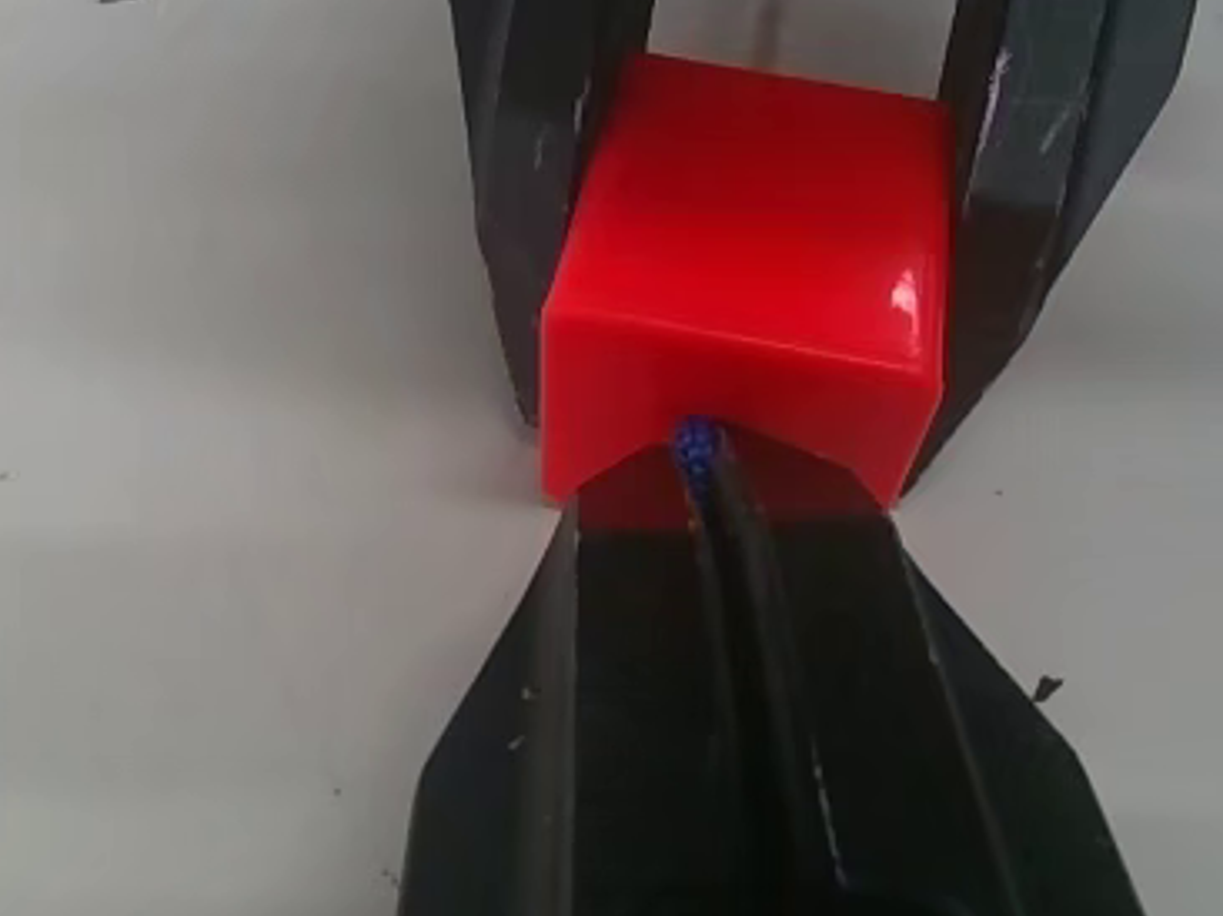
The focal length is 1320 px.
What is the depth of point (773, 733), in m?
0.066
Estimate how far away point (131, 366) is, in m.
0.123
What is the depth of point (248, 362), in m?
0.123
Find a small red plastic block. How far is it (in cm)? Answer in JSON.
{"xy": [750, 279], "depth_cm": 9.7}
